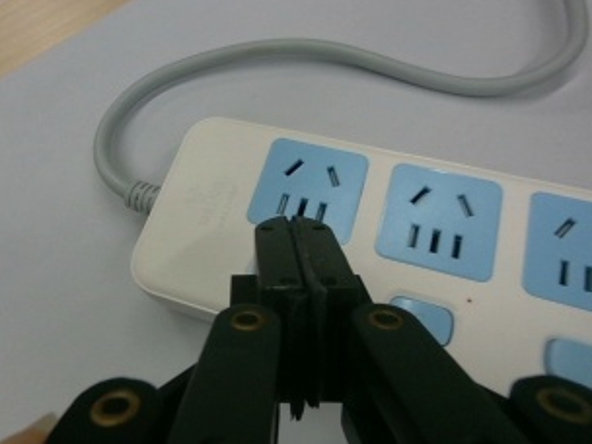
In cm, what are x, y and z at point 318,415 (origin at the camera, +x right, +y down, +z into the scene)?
(0.7, 6.3, 13.7)

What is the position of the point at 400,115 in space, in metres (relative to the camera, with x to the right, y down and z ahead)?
(0.045, -0.046, 0.189)

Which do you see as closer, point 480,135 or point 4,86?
point 480,135

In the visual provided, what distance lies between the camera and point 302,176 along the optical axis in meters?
0.145

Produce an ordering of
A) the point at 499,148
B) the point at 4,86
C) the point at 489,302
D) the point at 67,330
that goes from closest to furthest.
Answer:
the point at 489,302
the point at 67,330
the point at 499,148
the point at 4,86

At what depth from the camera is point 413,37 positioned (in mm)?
206

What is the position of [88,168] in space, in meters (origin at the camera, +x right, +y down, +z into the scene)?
(-0.095, -0.025, 0.185)

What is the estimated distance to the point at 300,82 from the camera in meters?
0.199

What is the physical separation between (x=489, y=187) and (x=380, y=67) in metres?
0.083

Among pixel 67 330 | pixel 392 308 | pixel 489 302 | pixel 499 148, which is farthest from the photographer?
pixel 499 148

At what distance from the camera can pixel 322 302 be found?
0.078 meters

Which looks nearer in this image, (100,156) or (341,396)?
(341,396)

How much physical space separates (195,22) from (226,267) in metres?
0.151

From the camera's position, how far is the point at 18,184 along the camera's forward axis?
184 mm

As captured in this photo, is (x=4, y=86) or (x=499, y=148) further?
(x=4, y=86)

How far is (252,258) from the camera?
5.28 inches

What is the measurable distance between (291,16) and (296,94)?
51 millimetres

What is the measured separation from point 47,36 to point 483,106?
254 millimetres

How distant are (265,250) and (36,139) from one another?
16.4cm

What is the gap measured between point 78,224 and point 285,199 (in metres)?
0.096

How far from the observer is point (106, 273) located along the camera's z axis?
164 mm

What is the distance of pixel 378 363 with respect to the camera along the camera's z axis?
6.3 cm

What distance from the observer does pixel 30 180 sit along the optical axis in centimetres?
18.4
